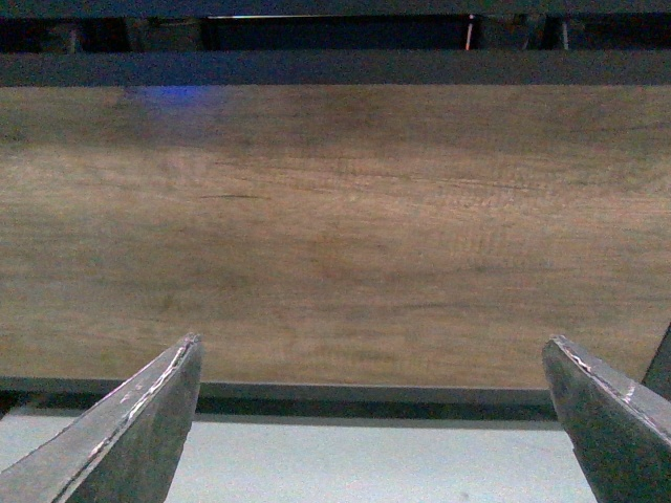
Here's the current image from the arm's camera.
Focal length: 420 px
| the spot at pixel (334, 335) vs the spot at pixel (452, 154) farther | the spot at pixel (334, 335) |
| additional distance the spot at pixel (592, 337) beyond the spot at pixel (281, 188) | 0.082 m |
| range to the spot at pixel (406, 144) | 0.402 m |
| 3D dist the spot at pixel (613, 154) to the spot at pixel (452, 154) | 0.155 m |
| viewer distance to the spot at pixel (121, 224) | 0.458 m |
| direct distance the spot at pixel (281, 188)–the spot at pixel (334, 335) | 0.208 m |
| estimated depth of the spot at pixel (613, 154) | 0.399 m |
